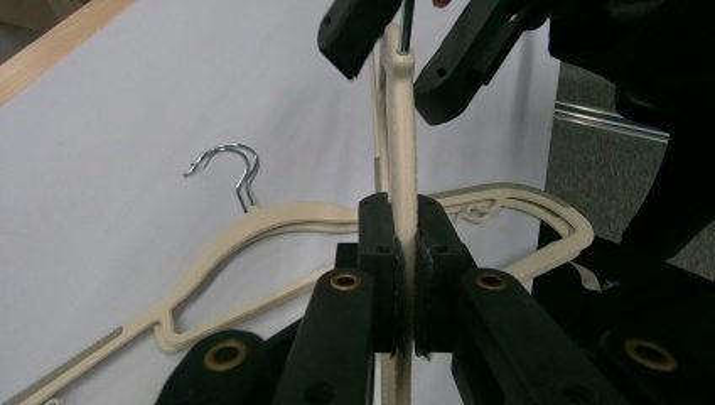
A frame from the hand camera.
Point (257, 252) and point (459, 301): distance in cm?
~20.9 centimetres
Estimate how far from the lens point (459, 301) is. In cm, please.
~7.4 centimetres
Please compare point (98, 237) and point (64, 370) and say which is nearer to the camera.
point (64, 370)
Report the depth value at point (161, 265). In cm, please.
~25.7 centimetres
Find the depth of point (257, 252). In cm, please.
~26.1 centimetres
